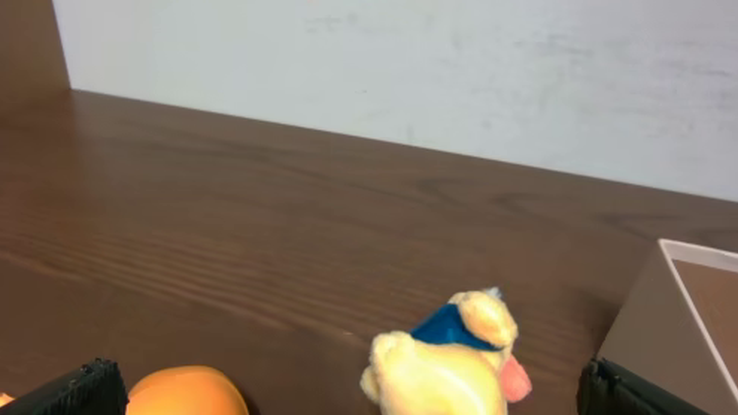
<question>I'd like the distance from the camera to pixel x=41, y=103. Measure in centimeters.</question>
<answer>Depth: 61.3 cm.</answer>
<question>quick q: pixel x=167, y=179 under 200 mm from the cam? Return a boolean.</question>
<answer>false</answer>
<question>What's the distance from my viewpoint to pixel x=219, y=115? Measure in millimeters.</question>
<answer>I'd say 635 mm.</answer>
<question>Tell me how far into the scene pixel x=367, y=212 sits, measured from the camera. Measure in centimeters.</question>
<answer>The camera is 47.0 cm from pixel x=367, y=212.</answer>
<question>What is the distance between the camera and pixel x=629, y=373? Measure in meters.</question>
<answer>About 0.083 m from the camera.</answer>
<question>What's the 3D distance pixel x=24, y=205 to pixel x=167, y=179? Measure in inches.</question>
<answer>That's roughly 5.0 in.</answer>
